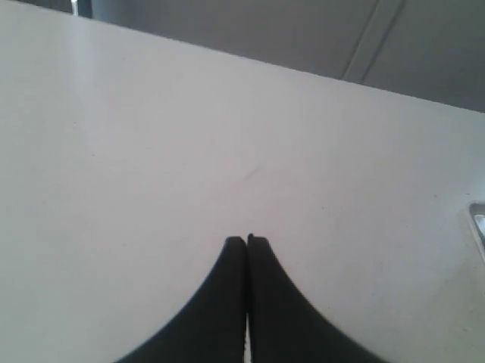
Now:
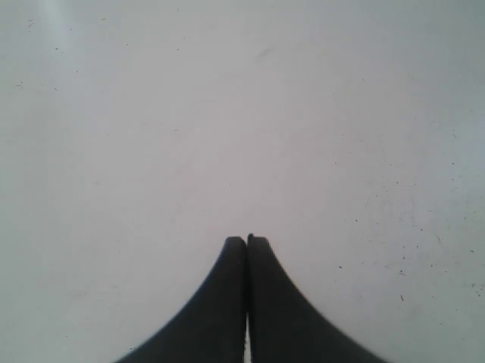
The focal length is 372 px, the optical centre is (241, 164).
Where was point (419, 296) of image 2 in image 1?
out of view
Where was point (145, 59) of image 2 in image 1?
[159, 175]
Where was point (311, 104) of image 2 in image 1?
[278, 229]
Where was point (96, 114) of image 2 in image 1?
[118, 227]
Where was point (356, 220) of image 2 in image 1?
hidden
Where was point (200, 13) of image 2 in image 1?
[206, 130]
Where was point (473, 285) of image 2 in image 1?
out of view
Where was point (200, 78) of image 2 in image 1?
[198, 196]
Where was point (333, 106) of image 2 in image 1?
[294, 232]
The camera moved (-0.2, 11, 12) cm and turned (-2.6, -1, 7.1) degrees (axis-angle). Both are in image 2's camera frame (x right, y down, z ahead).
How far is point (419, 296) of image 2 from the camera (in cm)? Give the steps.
Same point in image 1: out of view, so can't triangulate
Depth by eye ~ 22.7 cm
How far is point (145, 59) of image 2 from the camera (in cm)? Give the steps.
Same point in image 1: (159, 175)
Lens distortion: small
Corrected for the turn = (159, 175) rotated by (2.6, 1, -7.1) degrees = (167, 168)
Disparity in y = 168 - 59 = 109 px
Pixels from centre = 168 - 164 = 4 px
Depth = (focal length * move down - pixels from centre * move ahead) / disparity = (372 * 11 - 4 * 12) / 109 = (4092 - 48) / 109 = 4044 / 109 = 37.1 cm
